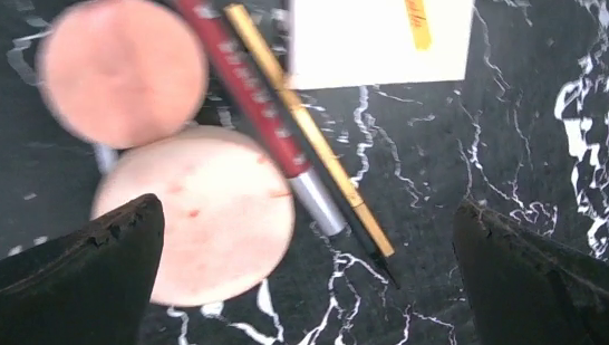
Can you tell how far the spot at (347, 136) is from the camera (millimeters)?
around 231 mm
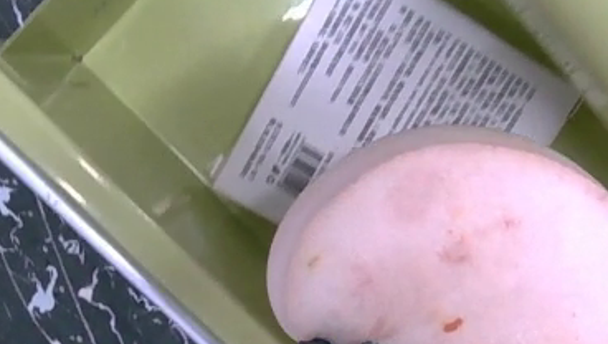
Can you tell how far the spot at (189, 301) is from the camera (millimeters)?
around 173 mm
